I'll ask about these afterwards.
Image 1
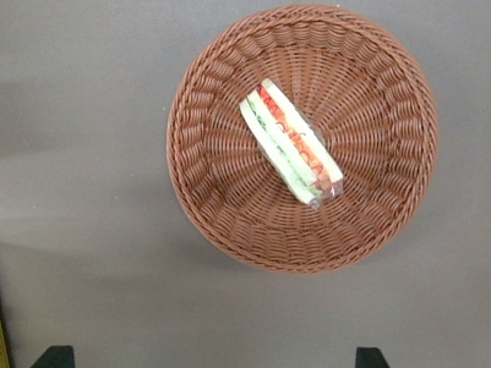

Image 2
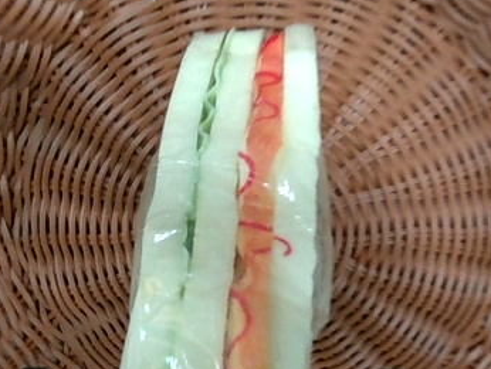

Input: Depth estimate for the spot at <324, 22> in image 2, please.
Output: Around 21.7 centimeters
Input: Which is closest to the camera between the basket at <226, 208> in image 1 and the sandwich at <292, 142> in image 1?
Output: The sandwich
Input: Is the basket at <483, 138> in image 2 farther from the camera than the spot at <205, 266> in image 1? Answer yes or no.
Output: No
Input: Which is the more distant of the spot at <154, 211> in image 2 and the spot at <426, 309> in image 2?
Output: The spot at <426, 309> in image 2
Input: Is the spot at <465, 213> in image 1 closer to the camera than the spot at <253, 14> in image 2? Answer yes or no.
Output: No
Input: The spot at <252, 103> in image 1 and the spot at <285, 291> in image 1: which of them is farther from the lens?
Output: The spot at <285, 291> in image 1
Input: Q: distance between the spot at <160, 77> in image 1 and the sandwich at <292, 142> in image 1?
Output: Around 18.3 centimeters
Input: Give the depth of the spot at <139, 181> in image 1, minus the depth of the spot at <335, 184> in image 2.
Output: 35.6 centimeters
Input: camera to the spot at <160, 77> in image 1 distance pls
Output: Around 55.6 centimeters
